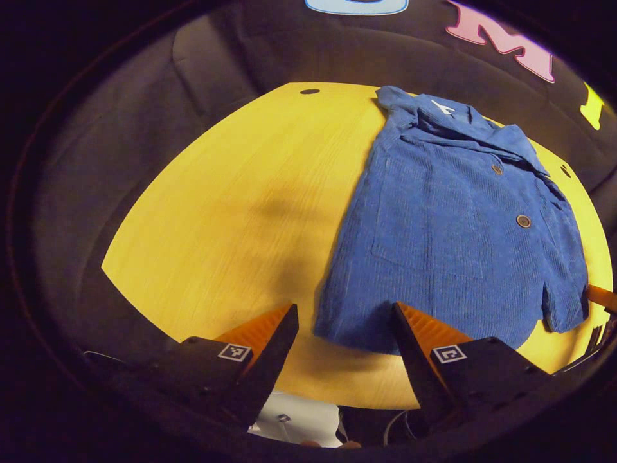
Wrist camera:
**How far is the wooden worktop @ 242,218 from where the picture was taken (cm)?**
21.5 centimetres

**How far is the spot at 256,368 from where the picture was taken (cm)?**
6.8 centimetres

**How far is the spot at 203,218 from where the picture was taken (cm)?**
22.7 centimetres

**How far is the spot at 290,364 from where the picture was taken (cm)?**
12.7 centimetres

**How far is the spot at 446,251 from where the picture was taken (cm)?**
15.3 centimetres

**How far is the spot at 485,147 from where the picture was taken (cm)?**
21.8 centimetres

